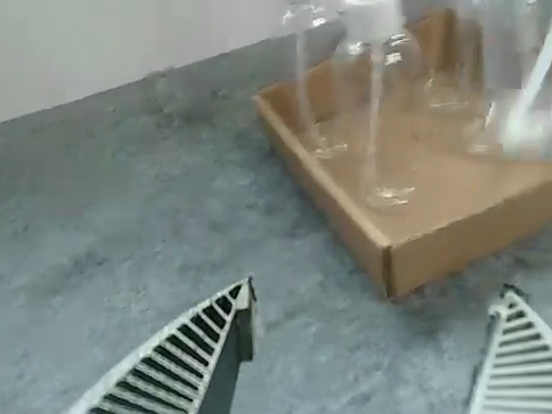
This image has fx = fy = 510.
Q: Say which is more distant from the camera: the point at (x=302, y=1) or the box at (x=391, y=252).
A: The point at (x=302, y=1) is further.
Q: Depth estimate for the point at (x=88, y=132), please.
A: Roughly 40.9 centimetres.
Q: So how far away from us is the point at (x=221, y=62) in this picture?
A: Its depth is about 44.3 centimetres.
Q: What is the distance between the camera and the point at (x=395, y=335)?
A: The depth is 23.3 centimetres.
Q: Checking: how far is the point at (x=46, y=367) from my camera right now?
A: It's roughly 26.2 centimetres from the lens.
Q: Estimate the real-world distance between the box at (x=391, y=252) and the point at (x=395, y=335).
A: I get 4.2 centimetres.
